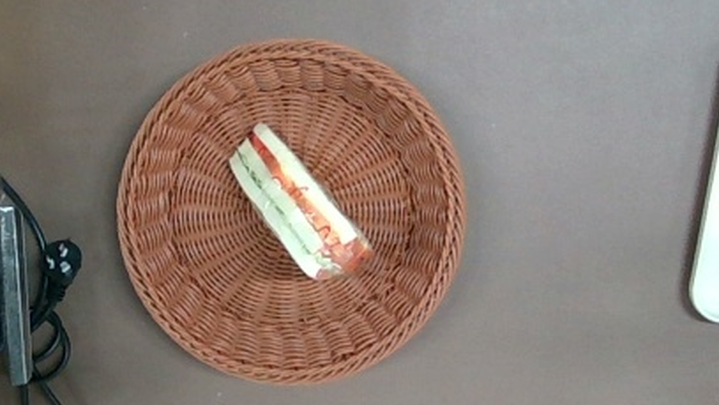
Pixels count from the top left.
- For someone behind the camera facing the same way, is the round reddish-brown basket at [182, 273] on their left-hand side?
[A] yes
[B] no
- A
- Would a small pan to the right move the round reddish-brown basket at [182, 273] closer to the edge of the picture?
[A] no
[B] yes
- B
